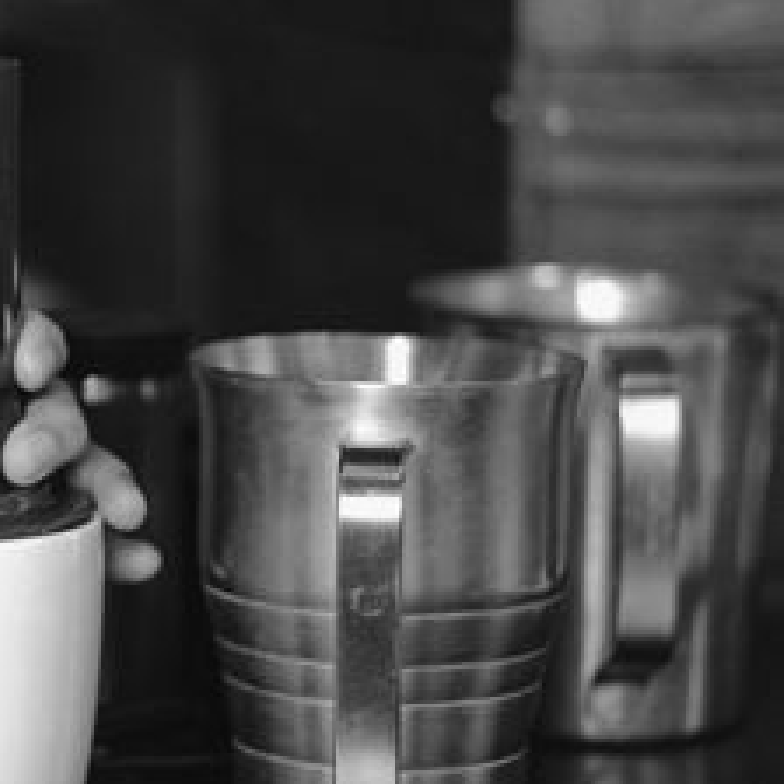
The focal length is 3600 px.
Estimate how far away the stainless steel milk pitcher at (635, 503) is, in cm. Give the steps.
Opposite edges: (593, 264), (593, 744)
Actual size ≈ 16.0 cm
Apparent size = 744 - 264 = 480 px
Distance from the camera = focal length · actual size / apparent size = 3600 · 16.0 / 480 = 120.0 cm
